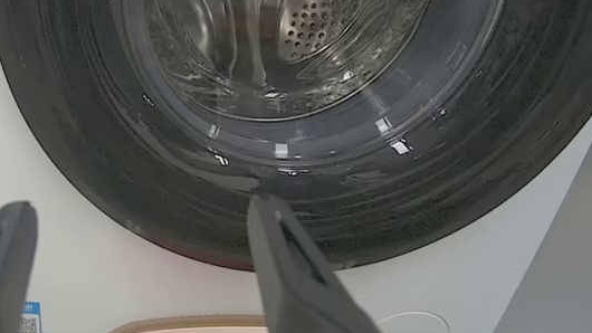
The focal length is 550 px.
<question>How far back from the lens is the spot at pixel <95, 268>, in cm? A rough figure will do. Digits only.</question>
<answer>53</answer>
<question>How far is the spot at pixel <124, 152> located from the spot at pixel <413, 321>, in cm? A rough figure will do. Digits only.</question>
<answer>39</answer>
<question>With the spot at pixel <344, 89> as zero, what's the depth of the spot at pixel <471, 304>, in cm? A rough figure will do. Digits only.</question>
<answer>14</answer>
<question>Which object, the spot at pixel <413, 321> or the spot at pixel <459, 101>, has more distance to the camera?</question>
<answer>spot at pixel <413, 321></answer>
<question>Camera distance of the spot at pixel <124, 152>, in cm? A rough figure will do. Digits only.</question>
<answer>44</answer>
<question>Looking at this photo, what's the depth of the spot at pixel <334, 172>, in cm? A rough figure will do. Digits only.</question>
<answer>51</answer>
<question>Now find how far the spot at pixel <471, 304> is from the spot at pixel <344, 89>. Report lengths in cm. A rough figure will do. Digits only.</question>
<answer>29</answer>
